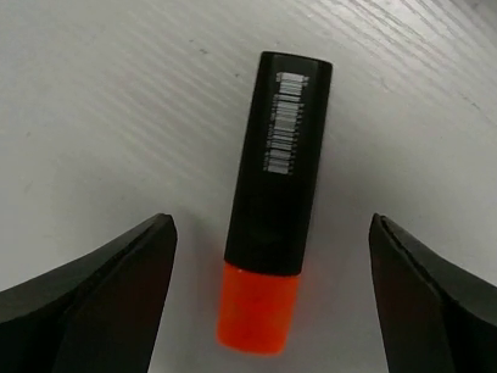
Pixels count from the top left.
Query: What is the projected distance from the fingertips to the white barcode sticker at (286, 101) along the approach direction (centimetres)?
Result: 3.2 centimetres
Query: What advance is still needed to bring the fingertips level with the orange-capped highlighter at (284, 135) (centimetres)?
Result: 2.4 centimetres
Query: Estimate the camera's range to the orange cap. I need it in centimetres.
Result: 16.5 centimetres
